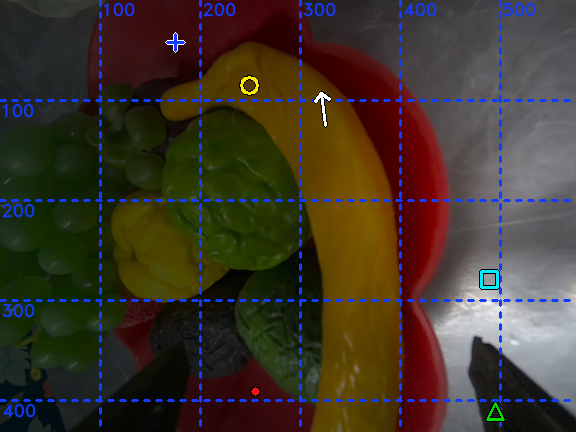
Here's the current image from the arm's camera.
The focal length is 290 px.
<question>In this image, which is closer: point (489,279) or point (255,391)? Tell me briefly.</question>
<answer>Point (489,279).</answer>
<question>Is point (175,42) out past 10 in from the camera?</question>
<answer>no</answer>
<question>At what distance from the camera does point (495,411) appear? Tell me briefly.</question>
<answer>Approximately 3.1 in.</answer>
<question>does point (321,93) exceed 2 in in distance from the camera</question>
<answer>yes</answer>
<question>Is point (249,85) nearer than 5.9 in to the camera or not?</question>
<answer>yes</answer>
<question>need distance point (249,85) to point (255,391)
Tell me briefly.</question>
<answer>My estimate is 6.2 in.</answer>
